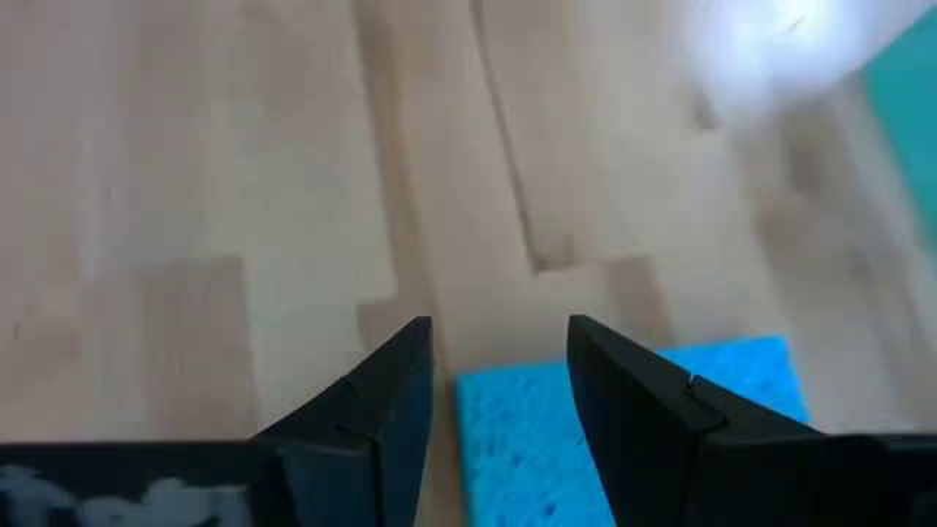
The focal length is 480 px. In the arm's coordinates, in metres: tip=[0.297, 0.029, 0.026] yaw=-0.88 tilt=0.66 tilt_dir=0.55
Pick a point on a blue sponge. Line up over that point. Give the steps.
Blue sponge: pixel (530, 442)
Spot straight below the gripper: (484, 358)
Error right in the picture ≈ 0.013 m
Error up in the picture ≈ -0.025 m
Picture right, in the arm's axes = (cos(yaw), sin(yaw)) = (cos(-0.88), sin(-0.88)) = (0.637, -0.771)
Picture up, in the arm's axes = (-sin(yaw), cos(yaw)) = (0.771, 0.637)
Move = error right × picture right + error up × picture up = 0.013 × (0.637, -0.771) + (-0.025) × (0.771, 0.637) = (-0.011, -0.026) m
Target = tip + move = (0.297, 0.029) + (-0.011, -0.026) = (0.286, 0.003) m
Distance to move = √((-0.011)² + (-0.026)²) = 0.028 m
Lined up already (within 0.02 m)? 0.028 ≥ 0.02, so no
